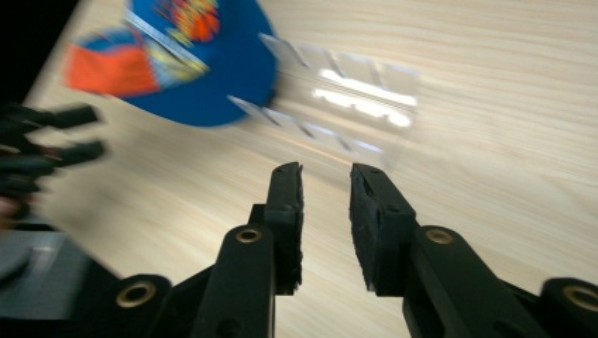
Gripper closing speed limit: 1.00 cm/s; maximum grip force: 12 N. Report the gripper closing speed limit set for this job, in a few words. 1.00 cm/s
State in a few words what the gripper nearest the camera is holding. nothing, it's empty
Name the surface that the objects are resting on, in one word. table
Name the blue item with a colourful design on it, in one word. hat
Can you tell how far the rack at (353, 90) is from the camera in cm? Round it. 32 cm
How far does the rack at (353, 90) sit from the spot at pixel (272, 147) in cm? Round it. 11 cm
